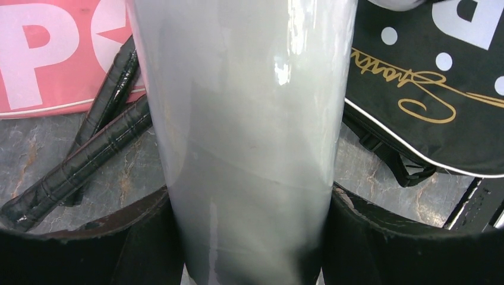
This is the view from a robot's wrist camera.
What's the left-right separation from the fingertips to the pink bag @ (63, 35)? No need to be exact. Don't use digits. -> Left eight inches.
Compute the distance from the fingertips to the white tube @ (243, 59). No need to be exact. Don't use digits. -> Four inches.
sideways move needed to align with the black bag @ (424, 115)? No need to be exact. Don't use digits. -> Right seven inches.
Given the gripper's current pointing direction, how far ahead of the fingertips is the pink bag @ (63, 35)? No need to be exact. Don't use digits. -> Seven inches.
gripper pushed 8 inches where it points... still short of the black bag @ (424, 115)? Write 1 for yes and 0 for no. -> 0
